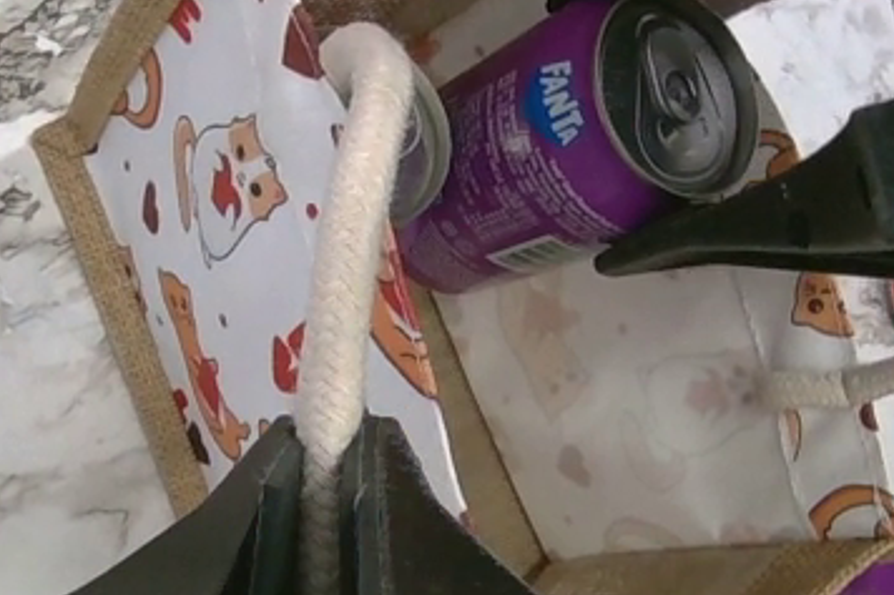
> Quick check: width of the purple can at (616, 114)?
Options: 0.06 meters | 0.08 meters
0.06 meters
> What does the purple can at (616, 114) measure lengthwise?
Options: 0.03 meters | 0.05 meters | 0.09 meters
0.09 meters
